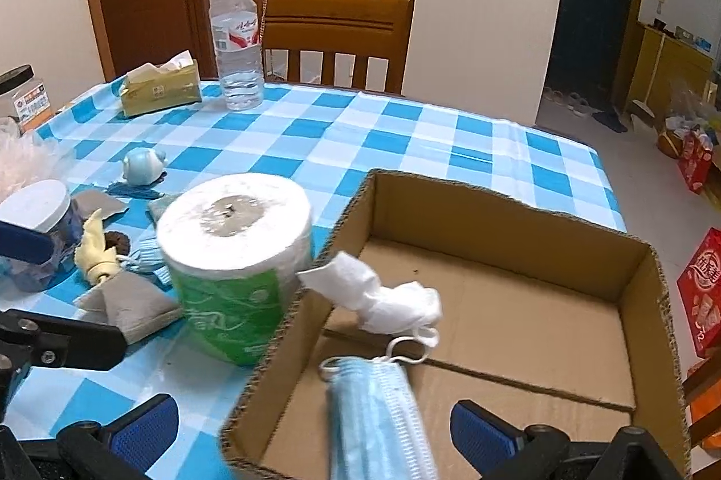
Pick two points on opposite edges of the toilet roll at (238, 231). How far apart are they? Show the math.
True span ~ 12.2 cm
Opposite edges: (192, 330), (266, 174)
Apparent span = sqrt((266 - 192)**2 + (330 - 174)**2) = 173 px
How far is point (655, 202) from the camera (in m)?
1.795
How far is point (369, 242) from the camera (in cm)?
37.1
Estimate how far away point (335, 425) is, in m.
0.242
